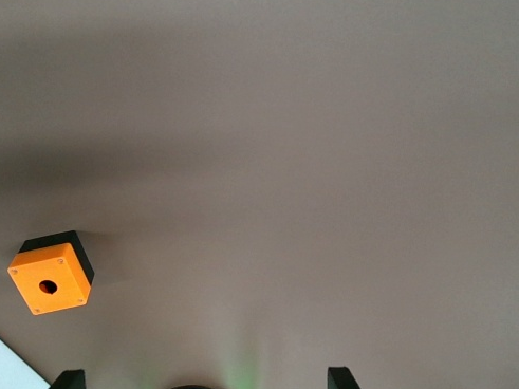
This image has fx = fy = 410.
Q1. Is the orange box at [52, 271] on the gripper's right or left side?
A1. Confirmed: left.

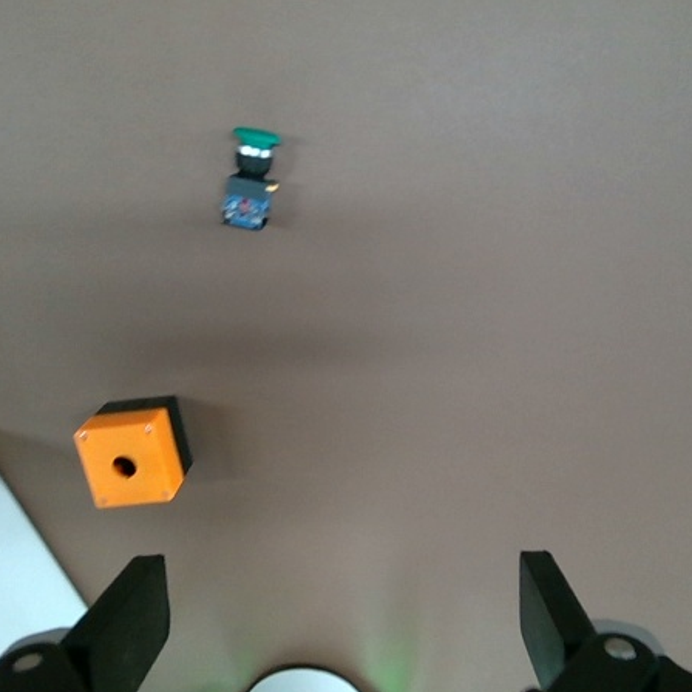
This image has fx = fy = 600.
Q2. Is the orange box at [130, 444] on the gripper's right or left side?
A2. Confirmed: left.

